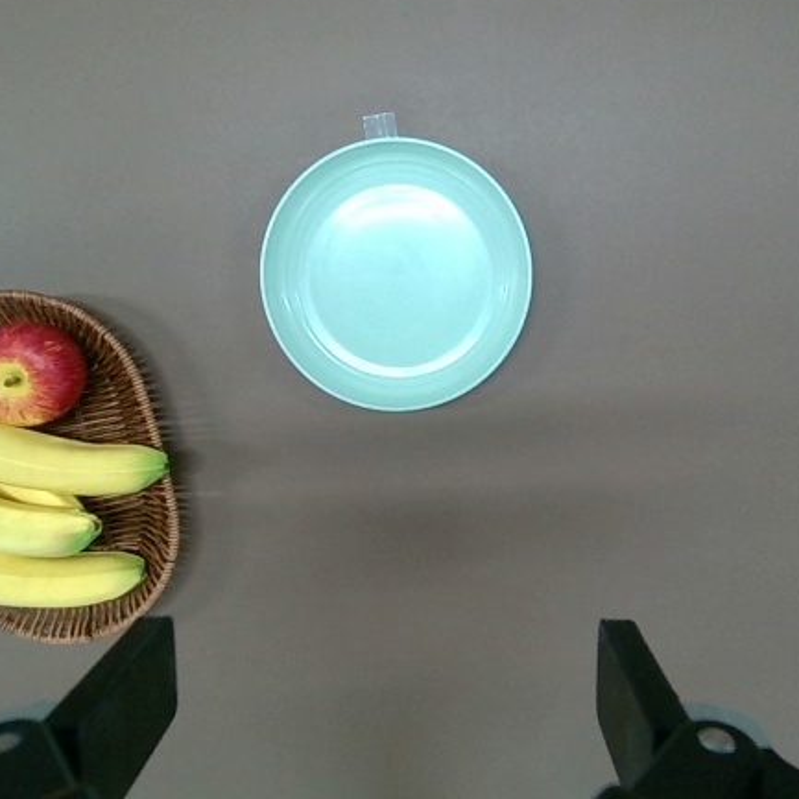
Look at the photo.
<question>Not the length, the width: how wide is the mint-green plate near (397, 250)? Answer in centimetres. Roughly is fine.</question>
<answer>20 cm</answer>
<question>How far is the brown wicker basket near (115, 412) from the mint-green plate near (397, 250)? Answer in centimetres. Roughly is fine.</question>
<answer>25 cm</answer>
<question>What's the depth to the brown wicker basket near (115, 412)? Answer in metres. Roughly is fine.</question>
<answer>0.55 m</answer>
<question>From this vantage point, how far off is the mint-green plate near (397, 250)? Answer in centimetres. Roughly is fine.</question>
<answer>54 cm</answer>
